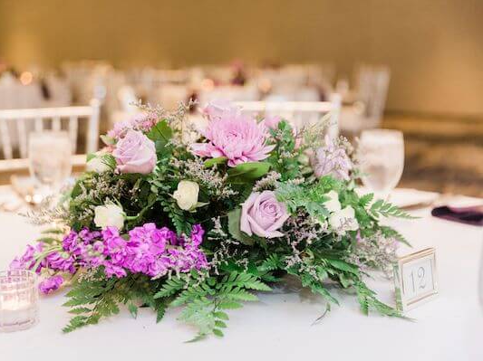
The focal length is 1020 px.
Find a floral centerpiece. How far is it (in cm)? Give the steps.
Location: (212, 218)
Opposite edges: (11, 264), (408, 215)
Span in pixels = √((408 − 11)² + (264 − 215)²) = 400 px
True span ≈ 51.3 cm
Depth = focal length × true span ÷ span in pixels = 1020 × 51.3 ÷ 400 = 130.8 cm
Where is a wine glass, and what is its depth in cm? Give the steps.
Location: (381, 160)
Opposite edges: (381, 128), (381, 198)
Span in pixels = 198 − 128 = 70 px
True span ≈ 11.6 cm
Depth = focal length × true span ÷ span in pixels = 1020 × 11.6 ÷ 70 = 169.0 cm
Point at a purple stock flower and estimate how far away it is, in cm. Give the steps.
Location: (118, 253)
Opposite edges: (11, 264), (199, 244)
Span in pixels = √((199 − 11)² + (264 − 244)²) = 189 px
True span ≈ 23.4 cm
Depth = focal length × true span ÷ span in pixels = 1020 × 23.4 ÷ 189 = 126.3 cm
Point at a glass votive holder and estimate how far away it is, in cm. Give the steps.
Location: (10, 300)
Opposite edges: (6, 331), (14, 270)
Span in pixels = √((14 − 6)² + (331 − 270)²) = 62 px
True span ≈ 7.5 cm
Depth = focal length × true span ÷ span in pixels = 1020 × 7.5 ÷ 62 = 123.4 cm
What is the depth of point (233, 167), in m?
1.310
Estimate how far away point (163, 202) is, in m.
1.293
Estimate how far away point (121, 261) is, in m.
1.251
